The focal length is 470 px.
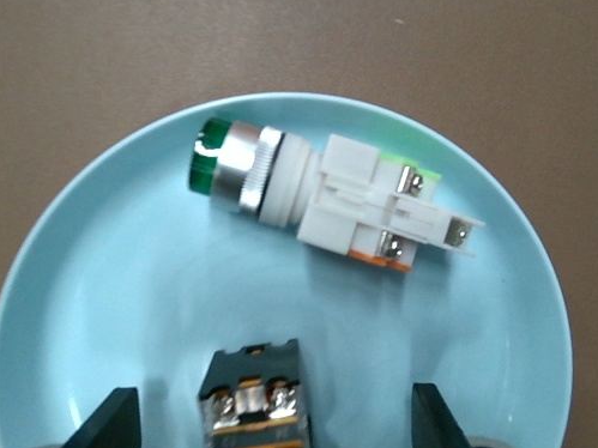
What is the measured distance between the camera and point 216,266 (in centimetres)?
16.0

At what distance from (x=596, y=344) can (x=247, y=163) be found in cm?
14.4

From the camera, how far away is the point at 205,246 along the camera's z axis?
15.9cm

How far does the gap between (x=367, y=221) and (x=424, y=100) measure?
5.9 centimetres

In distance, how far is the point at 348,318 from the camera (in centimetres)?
16.2

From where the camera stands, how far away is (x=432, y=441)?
0.125 metres

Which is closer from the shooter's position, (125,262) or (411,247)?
(411,247)

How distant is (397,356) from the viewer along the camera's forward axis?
0.163 metres

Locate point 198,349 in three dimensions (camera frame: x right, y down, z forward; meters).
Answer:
(-0.035, 0.043, 0.162)

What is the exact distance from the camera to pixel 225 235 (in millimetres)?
159

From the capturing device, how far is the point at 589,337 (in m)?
0.168

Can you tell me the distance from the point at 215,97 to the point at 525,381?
145 millimetres

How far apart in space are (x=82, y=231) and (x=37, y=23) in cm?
7.1

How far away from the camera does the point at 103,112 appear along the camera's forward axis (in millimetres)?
156

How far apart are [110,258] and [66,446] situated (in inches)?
2.34

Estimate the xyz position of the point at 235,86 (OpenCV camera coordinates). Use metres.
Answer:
(-0.021, -0.046, 0.157)

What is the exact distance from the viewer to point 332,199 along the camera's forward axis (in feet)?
0.415

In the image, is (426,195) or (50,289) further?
(50,289)

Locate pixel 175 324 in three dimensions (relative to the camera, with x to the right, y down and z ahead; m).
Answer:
(-0.042, 0.034, 0.161)

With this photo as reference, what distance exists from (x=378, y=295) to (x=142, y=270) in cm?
8.1

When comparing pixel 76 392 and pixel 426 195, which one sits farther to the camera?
pixel 76 392
